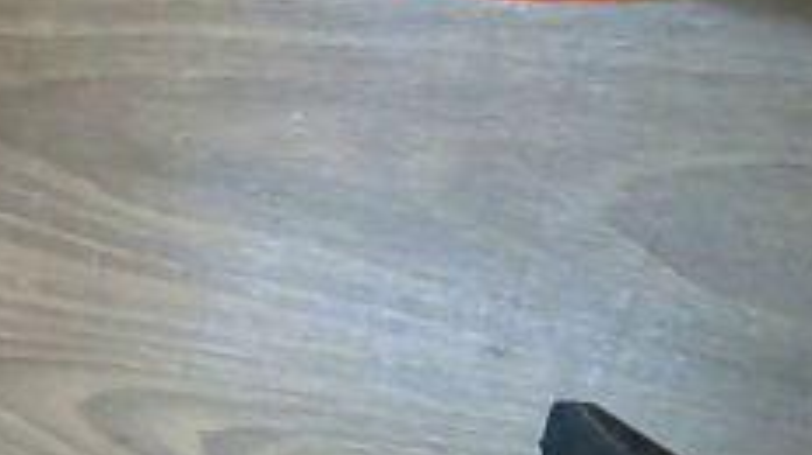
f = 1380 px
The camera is 24.2 centimetres above the table.
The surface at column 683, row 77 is 0.0 centimetres above the table.
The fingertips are 12.7 centimetres off the table.
